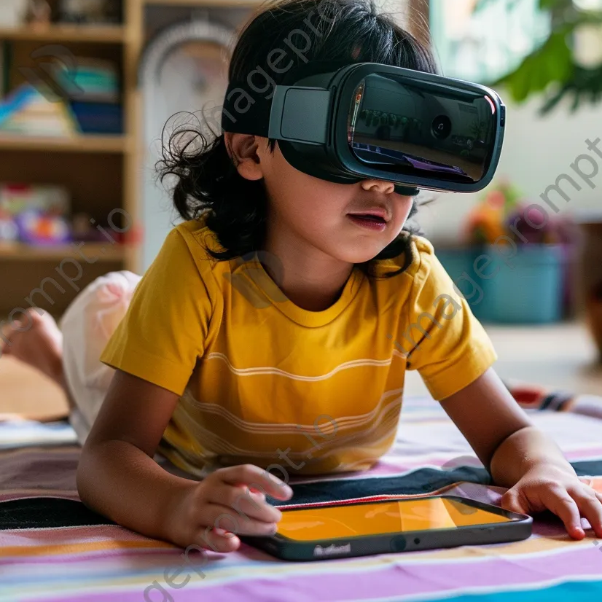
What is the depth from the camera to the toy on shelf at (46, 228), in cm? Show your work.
Edge pixels: (17, 228), (69, 228)
True span across the line of sight ~ 15.5 cm
Span in the image = 69 - 17 = 52 px
Focal length ~ 960 px
Distance from the camera = focal length * true span / span in the image = 960 * 15.5 / 52 = 286.2 cm
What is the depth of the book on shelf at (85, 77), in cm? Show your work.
Edge pixels: (51, 75), (119, 80)
True span across the line of sight ~ 20.3 cm
Span in the image = sqrt((119 - 51)**2 + (80 - 75)**2) = 68 px
Distance from the camera = focal length * true span / span in the image = 960 * 20.3 / 68 = 286.6 cm
